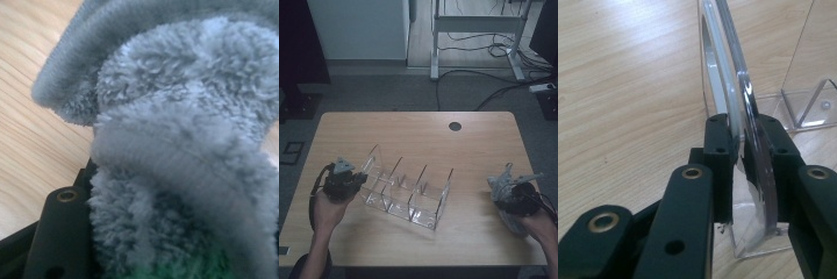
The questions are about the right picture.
If you measured from the camera, how much farther would pixel (652, 61) be than pixel (748, 259)? Use cm. Leave out the unit.
11.0

If you measured from the camera, how much farther would pixel (796, 263) be than pixel (704, 161)? Use cm. Leave out the unit.
8.9

If you measured from the camera, how much farther would pixel (774, 259) be than pixel (649, 266)? Use cm. Leave out the unit.
12.8

How far is pixel (774, 259) from pixel (652, 61)? Use cm. Leave out the unit.
23.2

How far apart are pixel (796, 263) and pixel (704, 161) in real space, point to point? Use cm. Leave out the unit.
13.9

In this picture, how far from the camera is pixel (673, 44)? Use cm. Leave out the unit.
30.0

